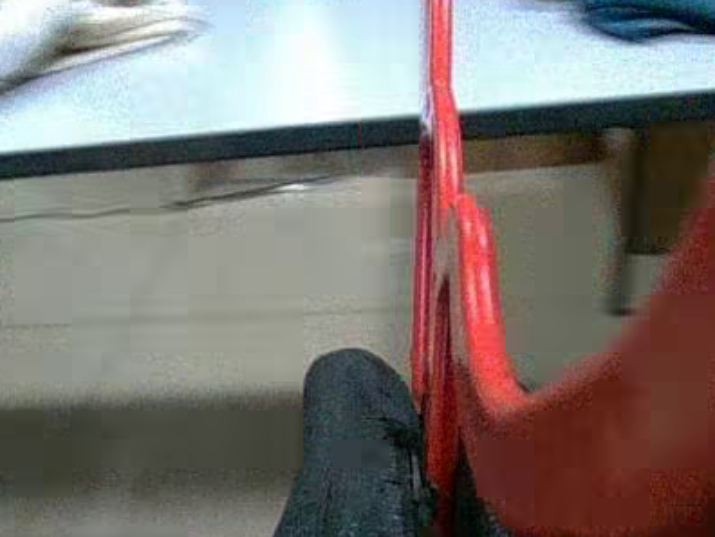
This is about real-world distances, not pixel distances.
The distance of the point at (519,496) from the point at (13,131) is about 468mm.
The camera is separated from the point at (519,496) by 64mm.
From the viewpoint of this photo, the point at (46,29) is 547mm away.
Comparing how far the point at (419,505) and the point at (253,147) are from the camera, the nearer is the point at (419,505).
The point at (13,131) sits 459mm from the camera.
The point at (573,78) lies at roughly 420mm from the camera.
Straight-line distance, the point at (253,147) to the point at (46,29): 236mm.
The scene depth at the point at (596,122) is 396mm.
